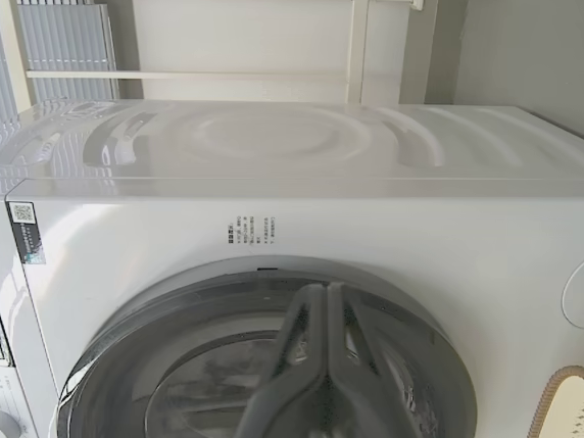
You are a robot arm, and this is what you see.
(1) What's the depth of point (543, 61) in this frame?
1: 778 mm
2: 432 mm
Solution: 1
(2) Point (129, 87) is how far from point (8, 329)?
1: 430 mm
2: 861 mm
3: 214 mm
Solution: 2
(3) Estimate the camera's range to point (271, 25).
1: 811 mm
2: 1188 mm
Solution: 2
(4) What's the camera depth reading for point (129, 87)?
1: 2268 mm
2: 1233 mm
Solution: 2
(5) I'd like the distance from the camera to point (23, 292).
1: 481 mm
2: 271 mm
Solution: 1
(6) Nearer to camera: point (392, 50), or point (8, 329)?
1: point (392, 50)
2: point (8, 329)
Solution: 2
